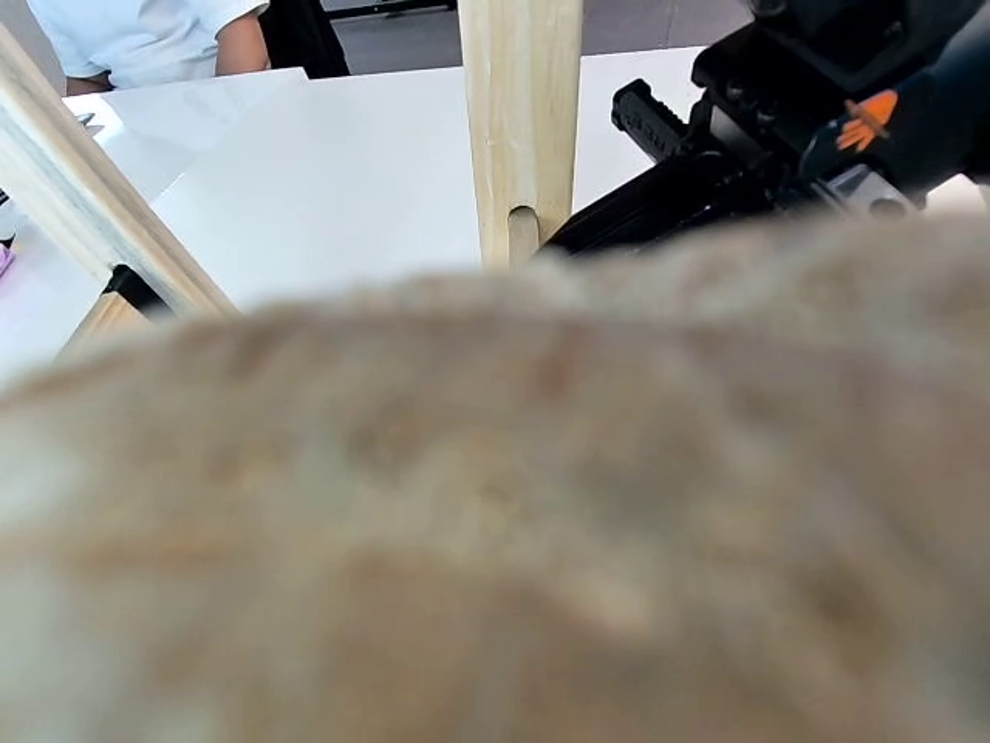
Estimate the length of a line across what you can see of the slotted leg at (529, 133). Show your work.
Actual span ≈ 3.1 cm
Endpoints: (471, 133), (576, 133)
Span in the image = 576 − 471 = 105 px
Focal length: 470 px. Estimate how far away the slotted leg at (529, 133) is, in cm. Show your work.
Distance = focal length × actual span ÷ span in the image = 470 × 3.1 ÷ 105 = 13.9 cm
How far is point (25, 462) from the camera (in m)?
0.09
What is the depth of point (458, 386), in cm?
8.0
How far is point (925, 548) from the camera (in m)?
0.07
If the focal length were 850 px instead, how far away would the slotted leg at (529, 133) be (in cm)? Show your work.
Distance = focal length × actual span ÷ span in the image = 850 × 3.1 ÷ 105 = 25.1 cm
